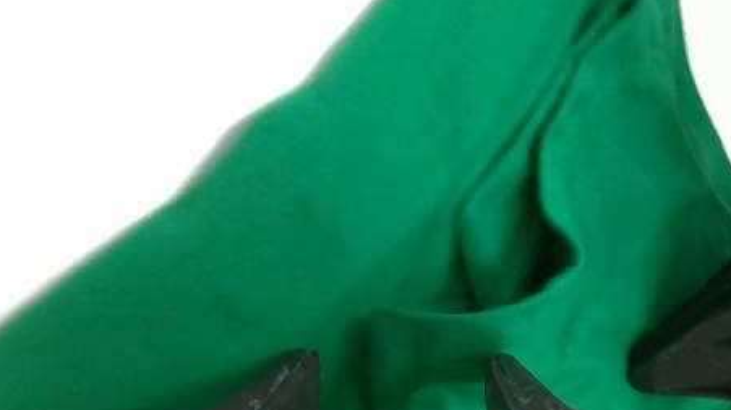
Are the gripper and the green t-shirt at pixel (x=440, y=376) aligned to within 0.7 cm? nope
